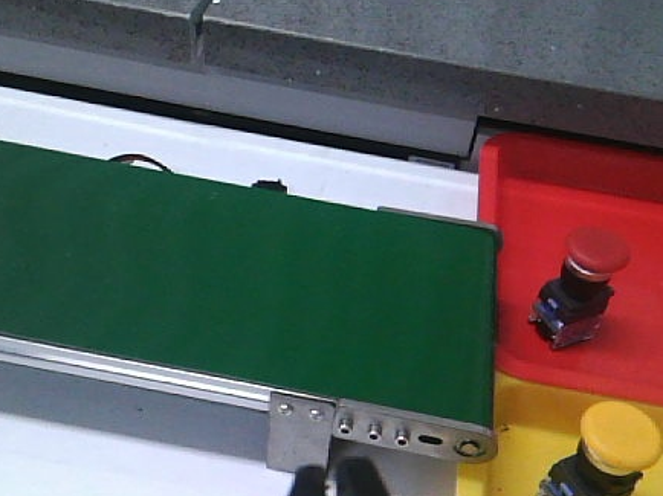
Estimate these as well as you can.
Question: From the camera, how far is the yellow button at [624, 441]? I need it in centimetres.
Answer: 35.4 centimetres

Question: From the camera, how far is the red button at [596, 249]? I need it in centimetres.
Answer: 44.6 centimetres

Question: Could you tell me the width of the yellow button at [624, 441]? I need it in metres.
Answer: 0.036 metres

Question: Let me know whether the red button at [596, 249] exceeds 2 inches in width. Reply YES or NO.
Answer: NO

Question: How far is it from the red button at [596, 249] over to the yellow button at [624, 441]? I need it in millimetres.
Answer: 136 millimetres

